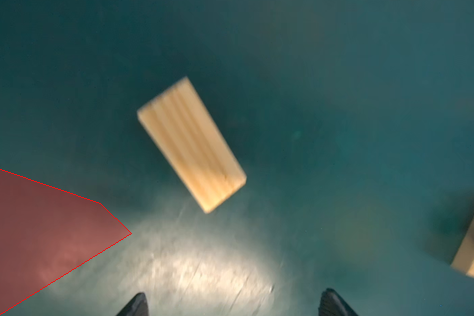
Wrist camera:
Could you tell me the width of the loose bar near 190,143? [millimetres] Around 30mm, I'd say.
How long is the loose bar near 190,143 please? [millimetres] Somewhere around 61mm.
